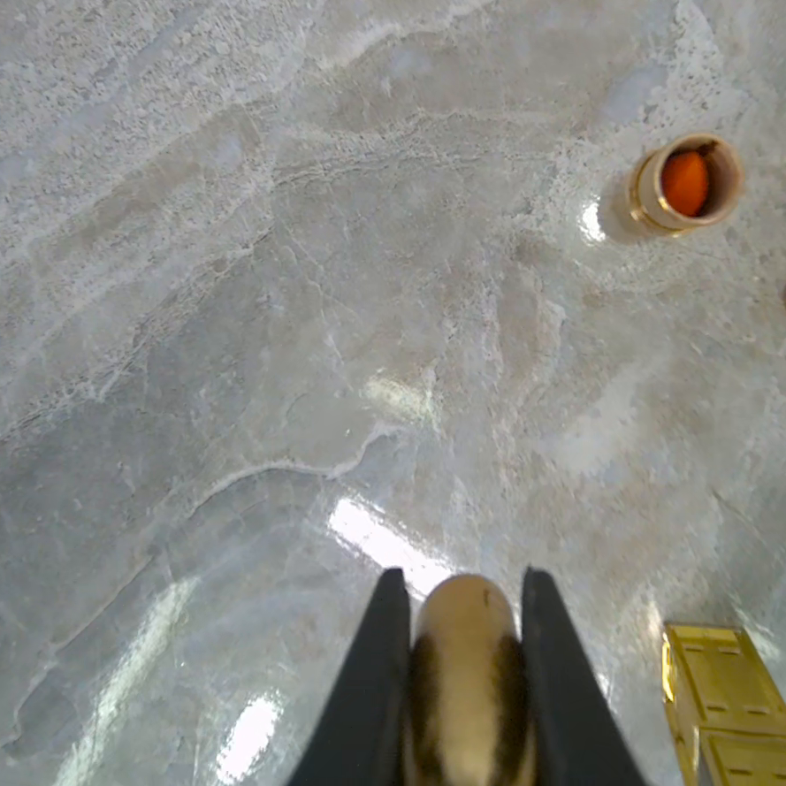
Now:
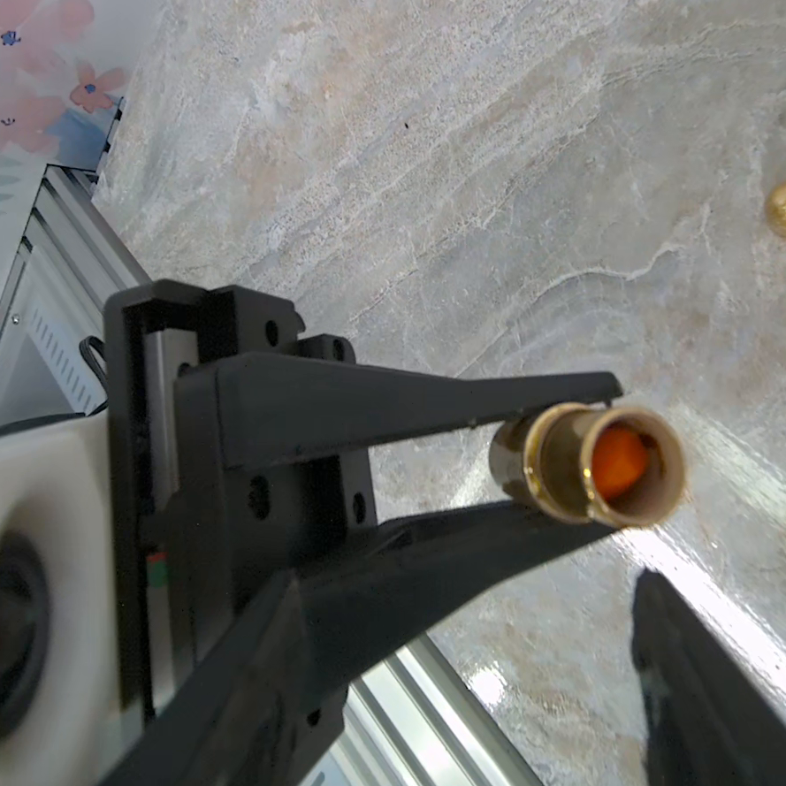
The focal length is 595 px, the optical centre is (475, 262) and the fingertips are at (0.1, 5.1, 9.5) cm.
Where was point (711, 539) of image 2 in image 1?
out of view
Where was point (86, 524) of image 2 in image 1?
out of view
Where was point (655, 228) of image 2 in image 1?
[363, 402]
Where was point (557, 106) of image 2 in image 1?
[207, 211]
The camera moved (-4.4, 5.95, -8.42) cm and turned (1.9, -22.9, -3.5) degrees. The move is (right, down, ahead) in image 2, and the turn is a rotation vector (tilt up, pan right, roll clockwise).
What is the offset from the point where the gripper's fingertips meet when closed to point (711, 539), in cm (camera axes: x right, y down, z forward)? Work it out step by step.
Match in image 1: out of view, so can't triangulate
Depth by eye ~ 24.7 cm
Right of the camera ~ 9.8 cm
Down from the camera ~ 10.8 cm
From the fingertips = (right, down, depth) - fingertips = (9.8, 10.8, 24.7) - (0.1, 5.1, 9.5) = (9.7, 5.7, 15.2) cm
Between the fingers? no
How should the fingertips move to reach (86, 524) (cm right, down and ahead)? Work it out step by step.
Match in image 1: out of view, so can't triangulate
Depth by eye ~ 10.6 cm
Right of the camera ~ -6.9 cm
Down from the camera ~ 4.4 cm
From the fingertips = (right, down, depth) - fingertips = (-6.9, 4.4, 10.6) - (0.1, 5.1, 9.5) = (-7.0, -0.7, 1.1) cm
Between the fingers? no
